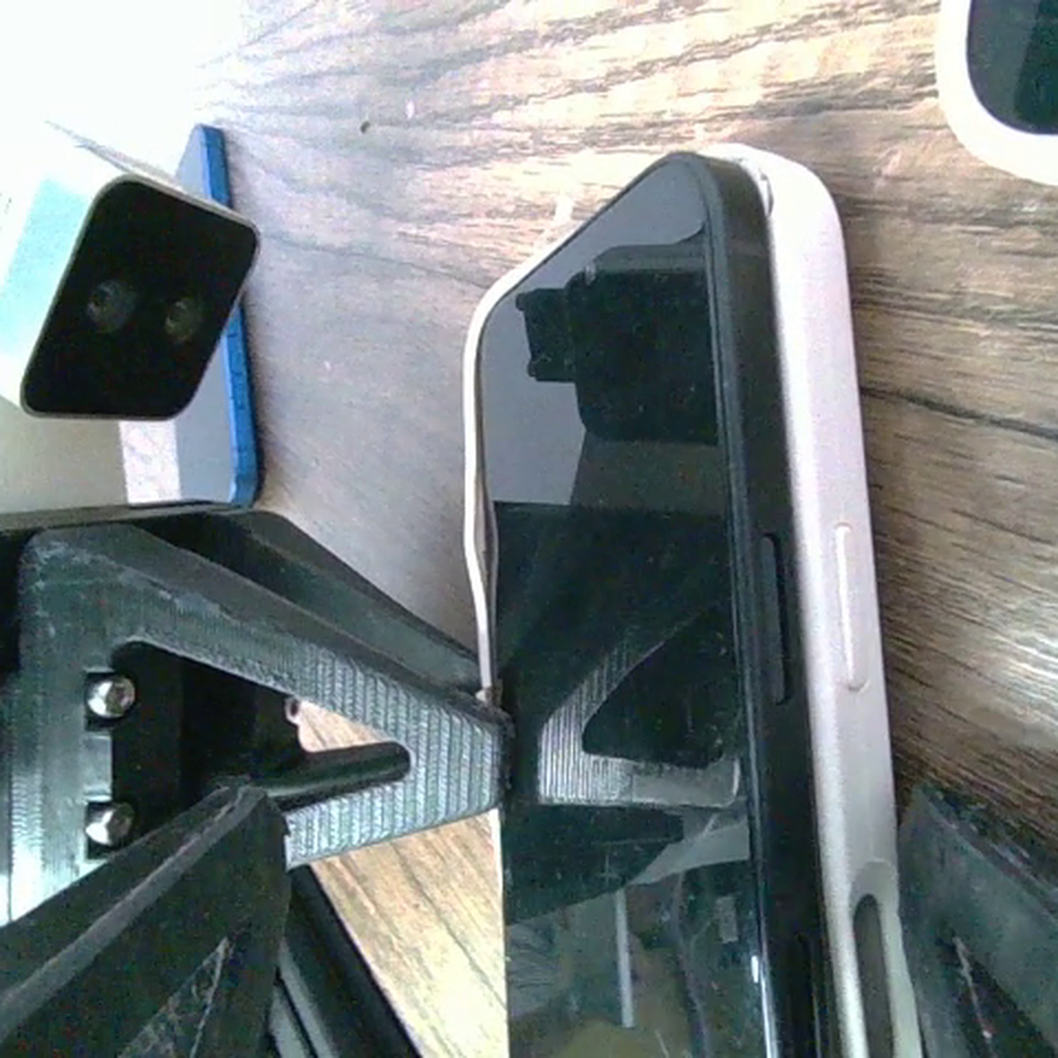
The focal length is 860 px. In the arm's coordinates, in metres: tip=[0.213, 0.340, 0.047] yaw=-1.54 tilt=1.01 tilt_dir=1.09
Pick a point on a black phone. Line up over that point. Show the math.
Black phone: at (662, 882)
Spot straight below the gripper: (670, 818)
Error right in the image ≈ -0.002 m
Error up in the image ≈ -0.009 m
Image right, in the arm's axes = (cos(yaw), sin(yaw)) = (cos(-1.54), sin(-1.54)) = (0.031, -1.000)
Image up, in the arm's axes = (-sin(yaw), cos(yaw)) = (1.000, 0.031)
Move = error right × image right + error up × image up = -0.002 × (0.031, -1.000) + (-0.009) × (1.000, 0.031) = (-0.009, 0.002) m
New position = tip + move = (0.213, 0.340) + (-0.009, 0.002) = (0.204, 0.342) m
Length of the move = √((-0.009)² + 0.002²) = 0.009 m
Lined up before the move (within 0.02 m)? 0.009 < 0.02, so yes
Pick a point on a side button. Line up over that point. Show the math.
Side button: at (854, 583)
Spot straight below the gripper: (670, 818)
Error right in the image ≈ 0.019 m
Error up in the image ≈ 0.028 m
Image right, in the arm's axes = (cos(yaw), sin(yaw)) = (cos(-1.54), sin(-1.54)) = (0.031, -1.000)
Image up, in the arm's axes = (-sin(yaw), cos(yaw)) = (1.000, 0.031)
Move = error right × image right + error up × image up = 0.019 × (0.031, -1.000) + 0.028 × (1.000, 0.031) = (0.029, -0.018) m
New position = tip + move = (0.213, 0.340) + (0.029, -0.018) = (0.242, 0.322) m
Length of the move = √(0.029² + (-0.018)²) = 0.034 m
Lined up before the move (within 0.02 m)? 0.034 ≥ 0.02, so no
